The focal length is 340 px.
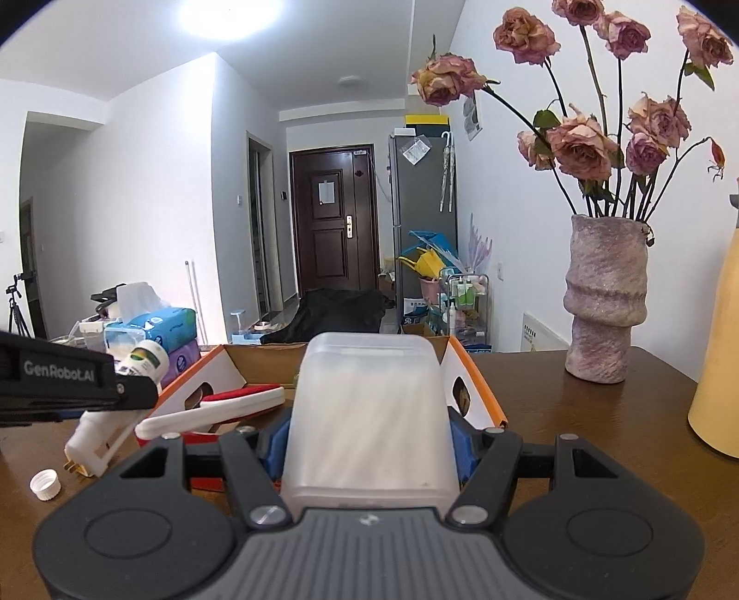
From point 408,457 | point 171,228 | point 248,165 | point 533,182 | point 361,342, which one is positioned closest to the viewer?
point 408,457

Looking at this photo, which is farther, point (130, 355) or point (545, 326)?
point (545, 326)

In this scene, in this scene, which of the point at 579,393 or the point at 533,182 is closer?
the point at 579,393

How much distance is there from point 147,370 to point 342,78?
4.042 m

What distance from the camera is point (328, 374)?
0.128 metres

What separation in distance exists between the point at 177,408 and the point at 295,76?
3834 millimetres

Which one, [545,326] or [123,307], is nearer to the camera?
[123,307]

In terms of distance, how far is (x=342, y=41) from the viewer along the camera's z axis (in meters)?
2.207

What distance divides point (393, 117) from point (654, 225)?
4.369 meters

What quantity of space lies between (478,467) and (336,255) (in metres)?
4.762

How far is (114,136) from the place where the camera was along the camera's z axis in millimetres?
2196

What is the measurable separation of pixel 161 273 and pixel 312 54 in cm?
246.7

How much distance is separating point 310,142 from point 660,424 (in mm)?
4888

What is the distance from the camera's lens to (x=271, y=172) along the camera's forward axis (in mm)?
3763

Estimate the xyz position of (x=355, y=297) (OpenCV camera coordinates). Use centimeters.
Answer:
(-7.7, -17.9, 172.9)

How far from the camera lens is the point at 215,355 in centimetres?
43.7

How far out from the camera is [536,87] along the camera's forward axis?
950 millimetres

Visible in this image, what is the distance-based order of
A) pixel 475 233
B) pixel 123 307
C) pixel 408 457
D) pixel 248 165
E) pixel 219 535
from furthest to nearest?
pixel 248 165
pixel 475 233
pixel 123 307
pixel 408 457
pixel 219 535

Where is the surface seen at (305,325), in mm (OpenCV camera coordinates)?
(-339, -44, 1770)

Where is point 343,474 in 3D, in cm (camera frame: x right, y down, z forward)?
(-0.8, 4.2, 9.7)

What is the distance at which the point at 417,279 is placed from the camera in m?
2.940

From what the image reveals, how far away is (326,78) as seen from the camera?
9.862ft

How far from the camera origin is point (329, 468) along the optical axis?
0.098 metres
